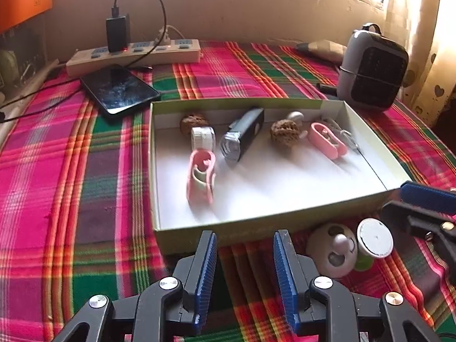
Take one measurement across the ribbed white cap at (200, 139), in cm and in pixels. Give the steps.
Actual size ≈ 2.2 cm
Endpoints: (191, 140), (215, 138)
Size in the image = √((215 − 191)² + (140 − 138)²) = 24 px
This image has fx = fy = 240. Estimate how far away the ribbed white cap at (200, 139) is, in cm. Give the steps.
Depth = focal length × actual size / size in the image = 240 × 2.2 / 24 = 22.0 cm
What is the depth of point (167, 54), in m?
0.36
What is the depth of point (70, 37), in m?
0.37
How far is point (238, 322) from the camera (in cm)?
13.5
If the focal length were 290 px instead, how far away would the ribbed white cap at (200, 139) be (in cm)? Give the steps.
Depth = focal length × actual size / size in the image = 290 × 2.2 / 24 = 26.6 cm
